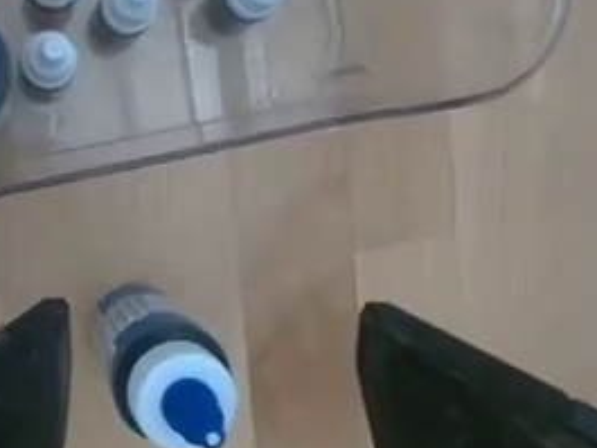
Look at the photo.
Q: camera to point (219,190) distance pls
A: Roughly 28.3 centimeters from the viewpoint.
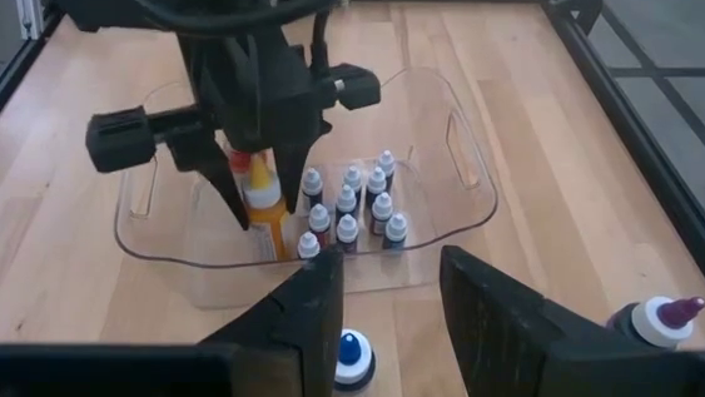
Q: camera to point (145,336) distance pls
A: Roughly 31.6 centimeters from the viewpoint.
